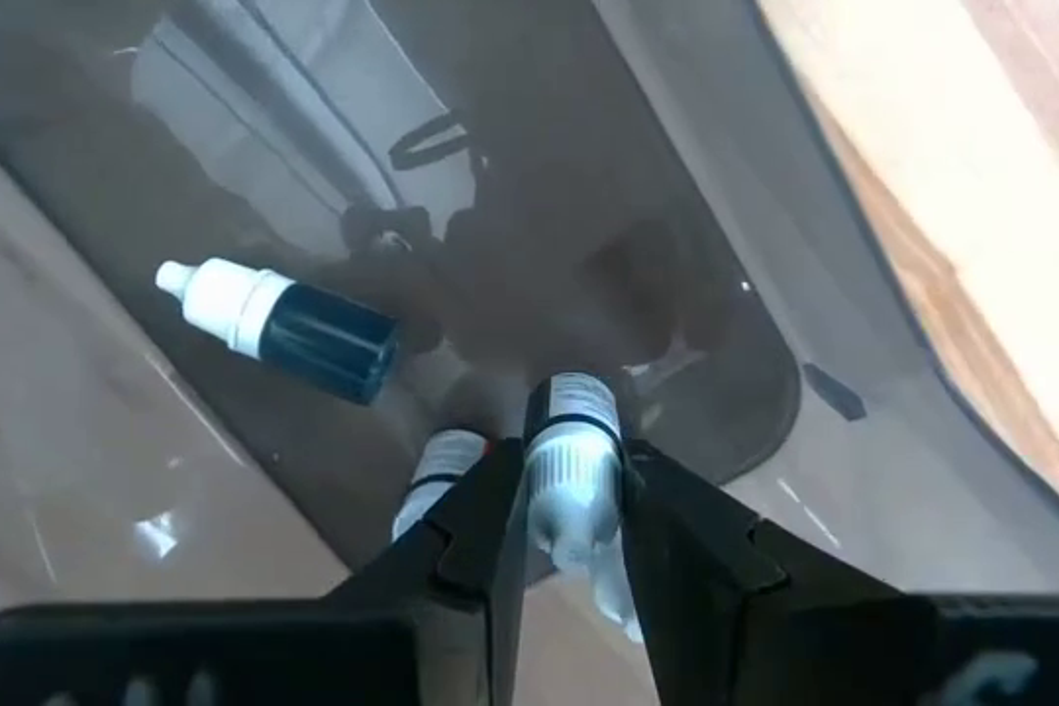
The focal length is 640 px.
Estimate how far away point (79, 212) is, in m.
0.138
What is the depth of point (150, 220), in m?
0.137
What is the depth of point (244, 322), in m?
0.123
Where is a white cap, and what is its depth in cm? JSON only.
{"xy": [228, 293], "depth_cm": 12.3}
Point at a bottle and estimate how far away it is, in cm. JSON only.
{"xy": [281, 322], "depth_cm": 12.3}
